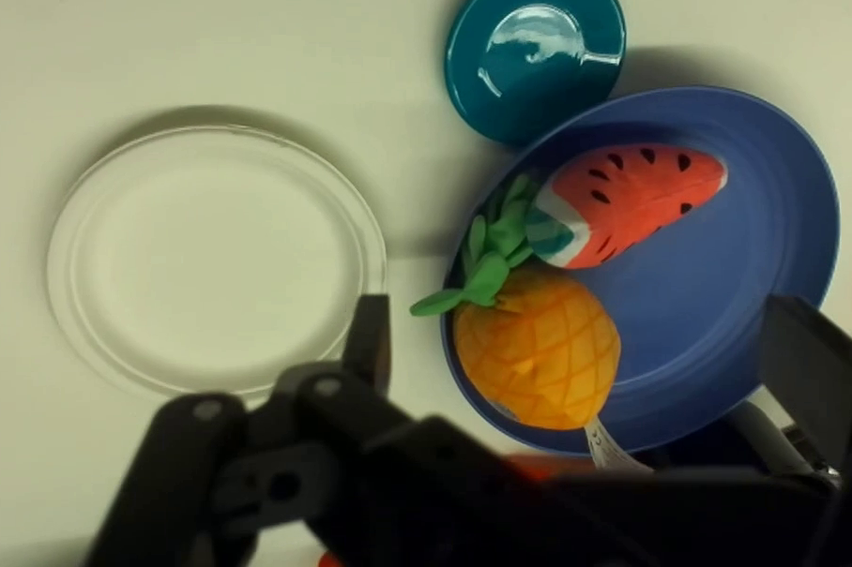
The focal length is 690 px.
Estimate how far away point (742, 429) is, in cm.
47.5
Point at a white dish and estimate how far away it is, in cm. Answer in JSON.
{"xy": [217, 257], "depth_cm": 38.3}
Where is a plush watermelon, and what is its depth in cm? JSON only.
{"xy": [632, 201], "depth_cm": 35.1}
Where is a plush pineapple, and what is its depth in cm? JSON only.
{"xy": [540, 352], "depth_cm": 35.2}
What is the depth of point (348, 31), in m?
0.345
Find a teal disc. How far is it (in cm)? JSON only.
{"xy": [534, 33], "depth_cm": 35.7}
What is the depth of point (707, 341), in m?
0.473
